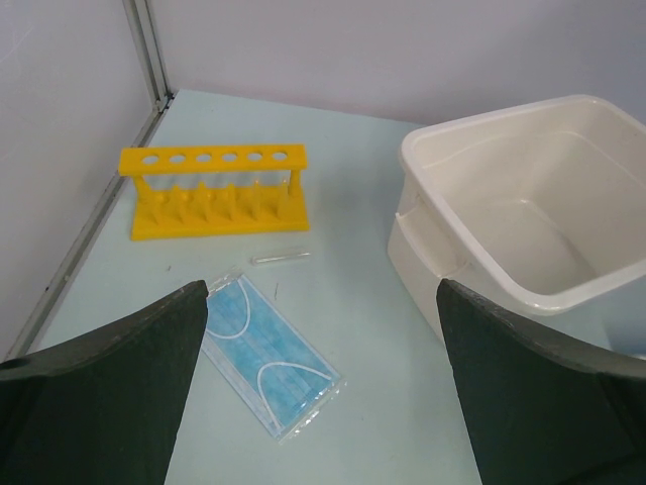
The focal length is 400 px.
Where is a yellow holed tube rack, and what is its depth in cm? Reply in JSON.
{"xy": [200, 211], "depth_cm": 54.0}
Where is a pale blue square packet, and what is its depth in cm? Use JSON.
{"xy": [284, 379], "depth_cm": 43.2}
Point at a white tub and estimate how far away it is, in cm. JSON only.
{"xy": [523, 202], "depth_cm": 62.8}
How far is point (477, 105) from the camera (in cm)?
69.2
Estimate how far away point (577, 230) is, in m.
0.579
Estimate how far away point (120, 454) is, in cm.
8.8
